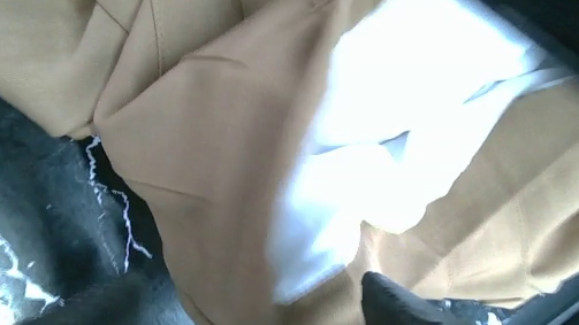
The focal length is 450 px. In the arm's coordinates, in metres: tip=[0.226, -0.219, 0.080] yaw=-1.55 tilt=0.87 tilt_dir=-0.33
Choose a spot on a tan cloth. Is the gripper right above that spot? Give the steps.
Tan cloth: at (85, 32)
Where the gripper would land: (239, 274)
Gap right in the image ≈ -0.051 m
Gap up in the image ≈ 0.086 m
Image right, in the arm's axes = (cos(yaw), sin(yaw)) = (cos(-1.55), sin(-1.55)) = (0.021, -1.000)
Image up, in the arm's axes = (-sin(yaw), cos(yaw)) = (1.000, 0.021)
Move = gap right × image right + gap up × image up = -0.051 × (0.021, -1.000) + 0.086 × (1.000, 0.021) = (0.085, 0.053) m
New position = tip + move = (0.226, -0.219) + (0.085, 0.053) = (0.311, -0.166) m
Length of the move = √(0.085² + 0.053²) = 0.100 m
Lined up (within 0.02 m)? 0.100 ≥ 0.02, so no
